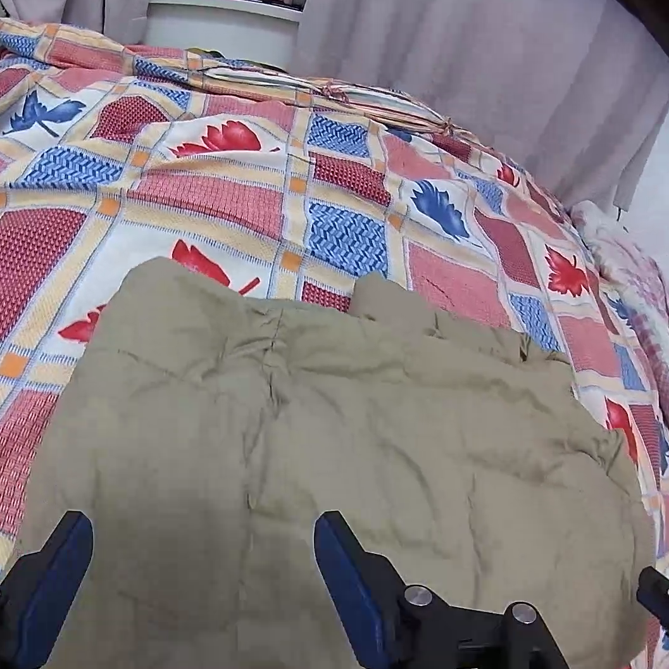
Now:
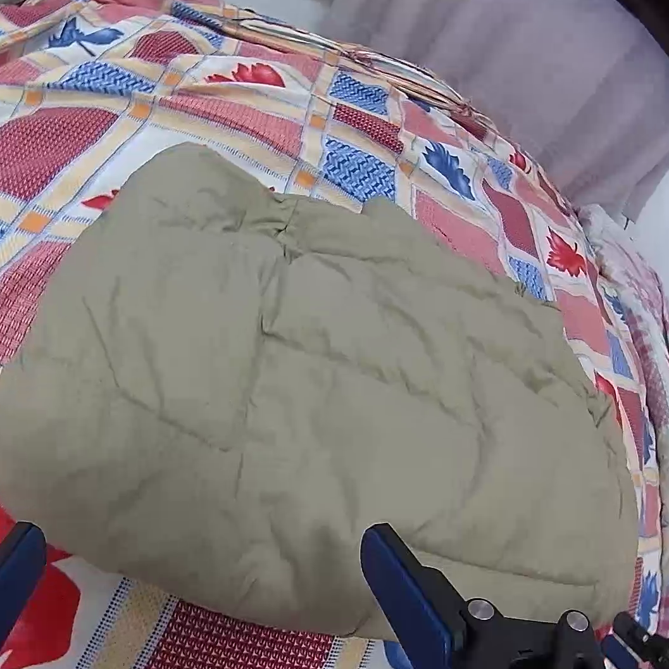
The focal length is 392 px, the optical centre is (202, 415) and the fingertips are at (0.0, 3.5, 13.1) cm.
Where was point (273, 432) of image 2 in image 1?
[264, 609]
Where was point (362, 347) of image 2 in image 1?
[352, 511]
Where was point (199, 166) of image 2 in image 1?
[173, 293]
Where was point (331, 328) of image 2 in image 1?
[319, 493]
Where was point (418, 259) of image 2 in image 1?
[415, 360]
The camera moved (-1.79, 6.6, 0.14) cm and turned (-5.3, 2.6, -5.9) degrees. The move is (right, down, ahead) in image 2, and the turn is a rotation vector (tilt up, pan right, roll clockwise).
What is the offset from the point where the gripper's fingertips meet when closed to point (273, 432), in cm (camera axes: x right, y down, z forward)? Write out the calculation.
Match in image 1: (264, 609)
Lens distortion: too large to triangulate
Depth ≈ 16.4 cm
Right of the camera = (x − centre x) × depth ÷ focal length = (273 − 202) × 16.4 ÷ 392 = 3.0 cm
Down from the camera = (y − centre y) × depth ÷ focal length = (432 − 415) × 16.4 ÷ 392 = 0.7 cm
From the fingertips = (right, down, depth) − fingertips = (3.0, 0.7, 16.4) − (0.0, 3.5, 13.1) = (3.0, -2.8, 3.3) cm
Would the fingertips close on that exact spot? no
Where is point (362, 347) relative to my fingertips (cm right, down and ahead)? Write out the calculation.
Match in image 1: (352, 511)
Lens distortion: too large to triangulate
Depth ≈ 17.4 cm
Right of the camera ≈ 7.6 cm
Down from the camera ≈ -3.3 cm
From the fingertips = (right, down, depth) − fingertips = (7.6, -3.3, 17.4) − (0.0, 3.5, 13.1) = (7.6, -6.8, 4.3) cm
Would the fingertips close on that exact spot? no
